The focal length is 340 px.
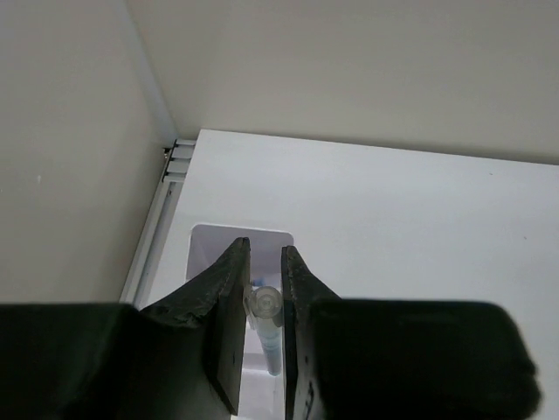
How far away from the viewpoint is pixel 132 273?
0.45 m

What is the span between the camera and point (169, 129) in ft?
1.82

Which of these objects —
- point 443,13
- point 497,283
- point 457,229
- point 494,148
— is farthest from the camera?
point 494,148

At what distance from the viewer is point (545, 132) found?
501 mm

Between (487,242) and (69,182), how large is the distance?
51.7 cm

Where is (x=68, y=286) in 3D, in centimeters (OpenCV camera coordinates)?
(-21.8, 7.6, 35.1)

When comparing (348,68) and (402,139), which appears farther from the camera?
(402,139)

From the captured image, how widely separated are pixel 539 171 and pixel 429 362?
65.0 cm

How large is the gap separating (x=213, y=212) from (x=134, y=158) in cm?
13.5

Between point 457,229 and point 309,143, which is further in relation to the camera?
point 309,143

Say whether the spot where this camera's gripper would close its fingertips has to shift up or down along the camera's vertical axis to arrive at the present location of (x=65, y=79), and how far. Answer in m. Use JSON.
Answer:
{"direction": "up", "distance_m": 0.144}

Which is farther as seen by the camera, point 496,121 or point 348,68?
point 496,121

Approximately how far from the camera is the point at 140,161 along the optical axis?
49.7 cm

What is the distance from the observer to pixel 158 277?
421 millimetres

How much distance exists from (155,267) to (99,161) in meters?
0.15

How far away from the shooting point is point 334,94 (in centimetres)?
48.1

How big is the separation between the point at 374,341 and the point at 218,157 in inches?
20.29

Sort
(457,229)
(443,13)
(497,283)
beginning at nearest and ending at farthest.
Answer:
(443,13), (497,283), (457,229)

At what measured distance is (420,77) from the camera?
446 mm

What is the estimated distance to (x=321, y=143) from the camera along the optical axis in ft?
1.81

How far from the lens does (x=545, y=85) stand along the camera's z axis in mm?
438

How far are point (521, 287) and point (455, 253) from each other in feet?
0.28

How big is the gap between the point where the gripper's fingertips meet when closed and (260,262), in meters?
0.17

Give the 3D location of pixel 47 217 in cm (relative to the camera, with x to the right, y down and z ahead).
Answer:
(-21.4, 0.4, 31.3)

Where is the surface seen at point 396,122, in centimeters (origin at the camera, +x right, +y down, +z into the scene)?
(17.6, -13.6, 51.2)

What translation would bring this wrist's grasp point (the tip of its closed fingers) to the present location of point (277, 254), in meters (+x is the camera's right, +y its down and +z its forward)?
(0.004, 0.020, 0.160)

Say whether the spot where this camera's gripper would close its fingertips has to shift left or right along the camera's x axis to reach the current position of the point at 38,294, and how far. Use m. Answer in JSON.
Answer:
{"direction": "left", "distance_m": 0.212}
